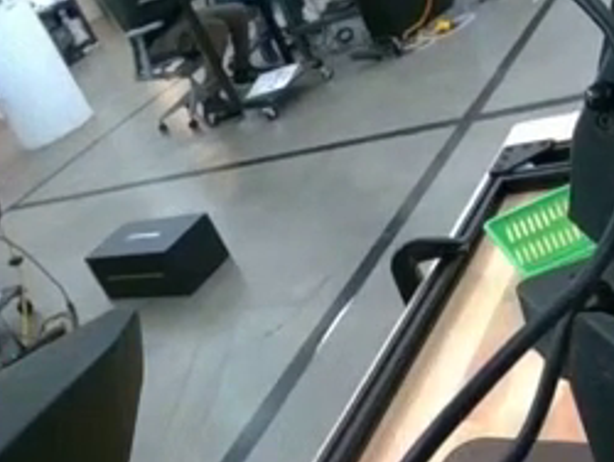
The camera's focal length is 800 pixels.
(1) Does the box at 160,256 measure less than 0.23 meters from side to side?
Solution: no
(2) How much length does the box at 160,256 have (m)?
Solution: 0.56
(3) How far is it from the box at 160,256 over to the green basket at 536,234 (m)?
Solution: 2.35
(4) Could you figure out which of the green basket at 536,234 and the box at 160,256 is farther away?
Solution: box
